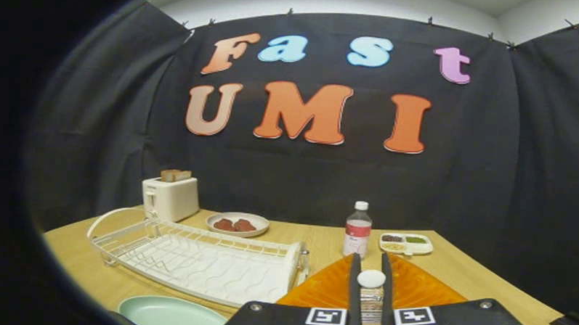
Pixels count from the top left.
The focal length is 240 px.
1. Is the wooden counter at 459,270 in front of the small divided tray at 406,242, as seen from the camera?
Yep
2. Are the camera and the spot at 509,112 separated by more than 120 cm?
Nope
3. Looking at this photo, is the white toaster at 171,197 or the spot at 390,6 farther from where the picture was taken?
The spot at 390,6
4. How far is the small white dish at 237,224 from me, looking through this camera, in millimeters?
Approximately 704 mm
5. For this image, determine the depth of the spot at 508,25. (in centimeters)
Approximately 72.3 cm
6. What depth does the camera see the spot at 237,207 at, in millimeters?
Approximately 879 mm
